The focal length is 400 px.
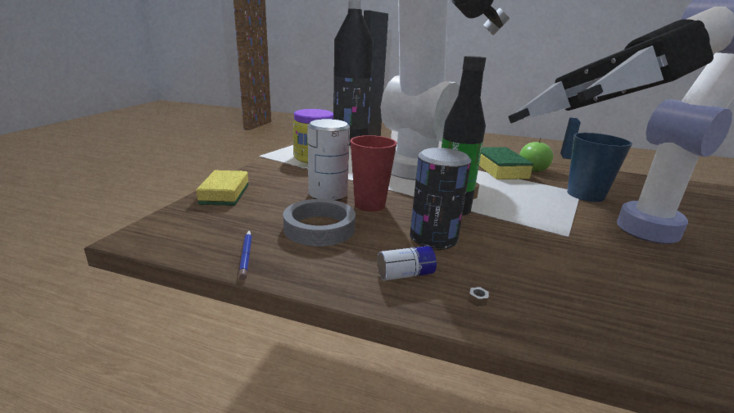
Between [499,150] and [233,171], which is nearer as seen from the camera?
[233,171]

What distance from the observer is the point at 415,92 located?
71.3 cm

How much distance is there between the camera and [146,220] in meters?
0.561

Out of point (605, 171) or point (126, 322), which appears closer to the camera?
point (605, 171)

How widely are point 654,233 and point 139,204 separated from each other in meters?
2.219

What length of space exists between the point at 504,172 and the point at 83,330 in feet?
4.364

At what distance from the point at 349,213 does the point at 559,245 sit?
296 mm

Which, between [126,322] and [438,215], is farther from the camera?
[126,322]

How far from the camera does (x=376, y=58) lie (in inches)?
108.25

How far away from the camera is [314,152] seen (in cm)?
61.5

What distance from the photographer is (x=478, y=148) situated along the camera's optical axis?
0.583m

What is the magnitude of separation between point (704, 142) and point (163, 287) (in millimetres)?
1570

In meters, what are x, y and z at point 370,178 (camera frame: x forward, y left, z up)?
(0.593, -0.005, 0.042)

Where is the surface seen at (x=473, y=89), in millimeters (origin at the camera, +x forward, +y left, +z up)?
(556, -148, 163)

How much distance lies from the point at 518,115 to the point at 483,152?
1.318 feet

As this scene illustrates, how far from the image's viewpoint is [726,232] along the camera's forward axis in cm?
61.7

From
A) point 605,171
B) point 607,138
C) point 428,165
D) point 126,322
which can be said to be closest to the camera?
point 428,165

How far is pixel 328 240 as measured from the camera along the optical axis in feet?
1.698

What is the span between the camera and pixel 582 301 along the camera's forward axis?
17.24 inches

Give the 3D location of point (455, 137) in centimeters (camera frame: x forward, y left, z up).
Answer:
(57.5, -12.7, 10.0)

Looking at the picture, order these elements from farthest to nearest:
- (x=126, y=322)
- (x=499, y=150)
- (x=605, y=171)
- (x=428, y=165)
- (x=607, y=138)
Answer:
(x=126, y=322)
(x=499, y=150)
(x=607, y=138)
(x=605, y=171)
(x=428, y=165)

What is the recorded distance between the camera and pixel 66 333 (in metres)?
1.236

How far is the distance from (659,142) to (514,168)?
0.255 m
